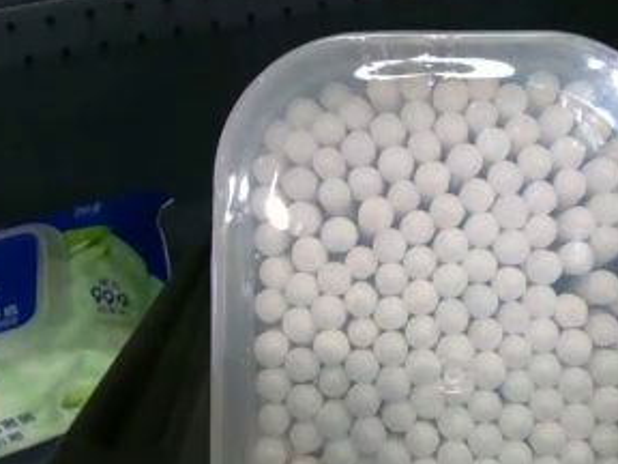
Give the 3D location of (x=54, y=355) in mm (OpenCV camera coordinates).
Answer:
(-95, 48, 282)

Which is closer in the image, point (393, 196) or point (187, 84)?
point (393, 196)

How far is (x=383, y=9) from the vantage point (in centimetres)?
49.4

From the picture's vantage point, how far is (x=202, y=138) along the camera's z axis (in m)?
0.432

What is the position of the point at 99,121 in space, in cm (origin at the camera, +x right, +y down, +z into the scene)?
(-12.4, -6.6, 45.0)

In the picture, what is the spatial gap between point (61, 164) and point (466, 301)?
14.18 inches

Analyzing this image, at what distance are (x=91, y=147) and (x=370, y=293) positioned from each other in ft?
1.158

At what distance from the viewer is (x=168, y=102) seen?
1.493 ft

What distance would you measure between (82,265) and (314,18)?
26.1 cm

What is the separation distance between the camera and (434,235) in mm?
116

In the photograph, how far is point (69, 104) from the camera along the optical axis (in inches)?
18.20

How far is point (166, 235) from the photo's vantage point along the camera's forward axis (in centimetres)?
38.8

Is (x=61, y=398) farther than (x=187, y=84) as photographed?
No

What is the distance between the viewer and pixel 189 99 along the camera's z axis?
1.492ft

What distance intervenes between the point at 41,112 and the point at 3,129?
0.024 meters

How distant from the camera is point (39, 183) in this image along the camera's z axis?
16.60 inches

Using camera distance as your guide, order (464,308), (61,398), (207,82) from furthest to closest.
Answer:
(207,82) → (61,398) → (464,308)

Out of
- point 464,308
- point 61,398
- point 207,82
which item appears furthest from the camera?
point 207,82

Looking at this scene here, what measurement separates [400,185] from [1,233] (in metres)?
0.264

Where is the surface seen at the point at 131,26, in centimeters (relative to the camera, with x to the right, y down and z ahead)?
(-11.2, -13.2, 48.2)

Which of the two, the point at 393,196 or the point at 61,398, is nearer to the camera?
the point at 393,196

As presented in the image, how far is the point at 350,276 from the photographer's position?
117mm

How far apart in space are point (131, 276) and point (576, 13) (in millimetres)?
347
